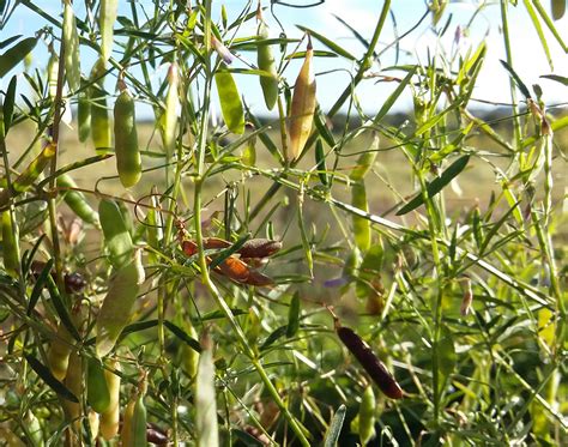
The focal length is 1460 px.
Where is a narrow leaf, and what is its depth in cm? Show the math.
Location: (436, 185)
Edge pixels: (397, 215), (469, 157)
Span in pixels = sqrt((469 - 397)**2 + (215 - 157)**2) = 92 px
Physical span ~ 2.5 cm
Depth = focal length * physical span / span in pixels = 1460 * 2.5 / 92 = 39.7 cm
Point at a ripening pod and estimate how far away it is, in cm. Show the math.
Location: (302, 107)
Edge pixels: (294, 159), (308, 36)
Span in pixels = sqrt((308 - 294)**2 + (159 - 36)**2) = 124 px
Physical span ~ 3.1 cm
Depth = focal length * physical span / span in pixels = 1460 * 3.1 / 124 = 36.5 cm
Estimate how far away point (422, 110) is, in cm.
41.8
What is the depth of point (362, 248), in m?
0.44
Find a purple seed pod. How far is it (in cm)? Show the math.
Location: (369, 362)
Edge pixels: (336, 321), (400, 398)
Span in pixels = sqrt((400 - 336)**2 + (398 - 321)**2) = 100 px
Physical span ~ 2.7 cm
Depth = focal length * physical span / span in pixels = 1460 * 2.7 / 100 = 39.4 cm
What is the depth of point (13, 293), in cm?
36.8
